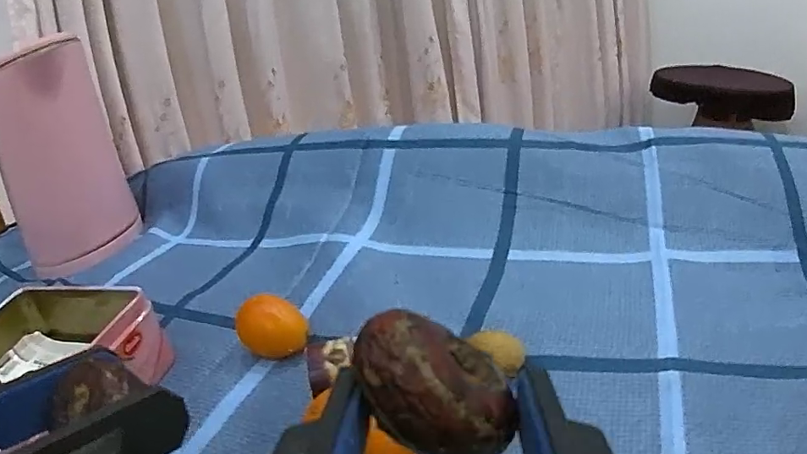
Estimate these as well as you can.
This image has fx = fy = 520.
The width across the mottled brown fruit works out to 2.6 centimeters.
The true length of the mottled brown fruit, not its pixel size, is 4.0 centimeters.
